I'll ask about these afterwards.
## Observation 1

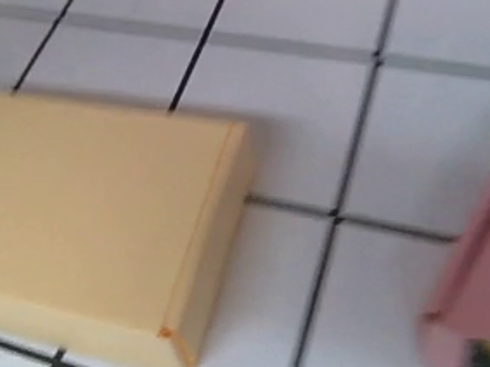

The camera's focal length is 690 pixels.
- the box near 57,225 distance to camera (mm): 287
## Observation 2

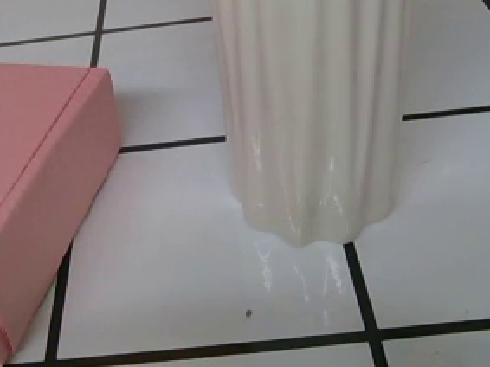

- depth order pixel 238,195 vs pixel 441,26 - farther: pixel 441,26
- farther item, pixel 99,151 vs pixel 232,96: pixel 99,151
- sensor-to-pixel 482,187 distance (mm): 256
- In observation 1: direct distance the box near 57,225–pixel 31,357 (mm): 62
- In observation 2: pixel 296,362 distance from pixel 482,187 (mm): 99
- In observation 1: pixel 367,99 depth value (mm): 356
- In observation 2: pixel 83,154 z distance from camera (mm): 249
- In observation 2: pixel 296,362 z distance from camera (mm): 209
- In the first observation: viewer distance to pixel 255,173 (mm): 339
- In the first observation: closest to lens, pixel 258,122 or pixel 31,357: pixel 31,357
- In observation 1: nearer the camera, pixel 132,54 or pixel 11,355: pixel 11,355
